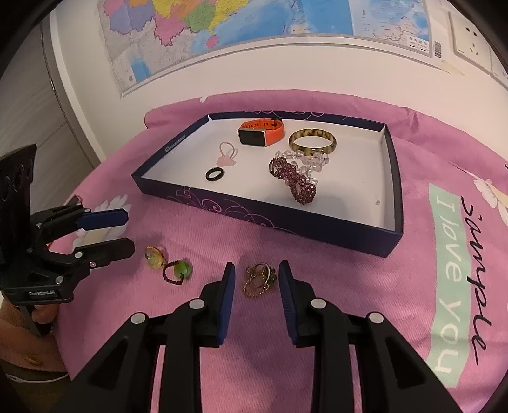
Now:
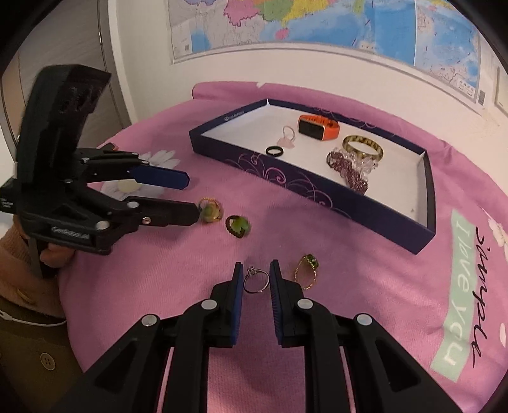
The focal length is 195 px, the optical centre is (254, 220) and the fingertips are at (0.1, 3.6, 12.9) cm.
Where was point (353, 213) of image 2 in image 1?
[299, 230]
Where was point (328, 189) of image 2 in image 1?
[264, 211]
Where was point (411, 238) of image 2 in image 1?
[375, 243]
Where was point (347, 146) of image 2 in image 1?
[293, 145]
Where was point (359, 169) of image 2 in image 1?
[305, 171]
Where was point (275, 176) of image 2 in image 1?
[211, 206]
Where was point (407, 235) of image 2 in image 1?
[370, 241]
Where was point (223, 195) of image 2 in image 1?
[167, 238]
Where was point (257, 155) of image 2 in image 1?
[188, 190]
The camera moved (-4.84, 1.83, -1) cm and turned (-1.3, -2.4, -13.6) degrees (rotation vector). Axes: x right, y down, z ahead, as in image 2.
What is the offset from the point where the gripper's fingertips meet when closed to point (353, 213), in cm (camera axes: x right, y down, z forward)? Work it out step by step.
Same point in image 1: (299, 230)
Lens distortion: too large to triangulate
Depth ≈ 15.3 cm
Right of the camera ≈ 8.5 cm
Down from the camera ≈ -0.6 cm
From the fingertips = (right, down, depth) - fingertips = (8.5, -0.6, 15.3) - (0.1, 3.6, 12.9) = (8.4, -4.2, 2.4) cm
Between the fingers? no
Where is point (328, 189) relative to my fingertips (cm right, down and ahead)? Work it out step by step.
Same point in image 1: (264, 211)
Lens distortion: too large to triangulate
Depth ≈ 15.6 cm
Right of the camera ≈ 6.3 cm
Down from the camera ≈ -2.6 cm
From the fingertips = (right, down, depth) - fingertips = (6.3, -2.6, 15.6) - (0.1, 3.6, 12.9) = (6.2, -6.2, 2.7) cm
Between the fingers? no
